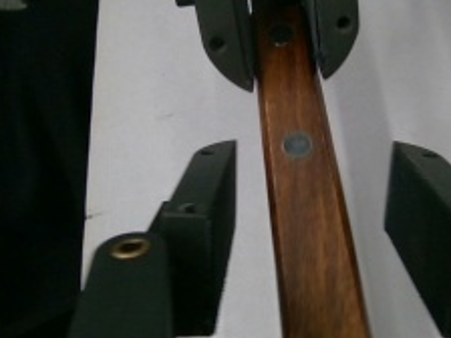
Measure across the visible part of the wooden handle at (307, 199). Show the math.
True span ≈ 1.4 cm
Endpoints: (269, 206), (341, 194)
Apparent span = √((341 − 269)² + (206 − 194)²) = 73 px
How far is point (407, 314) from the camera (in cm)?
12.5
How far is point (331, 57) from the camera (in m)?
0.091
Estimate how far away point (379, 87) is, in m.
0.154
